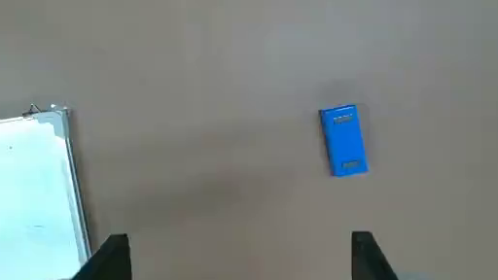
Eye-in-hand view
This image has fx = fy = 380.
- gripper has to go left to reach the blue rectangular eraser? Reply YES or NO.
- NO
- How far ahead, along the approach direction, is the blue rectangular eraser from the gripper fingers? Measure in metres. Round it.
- 0.43 m
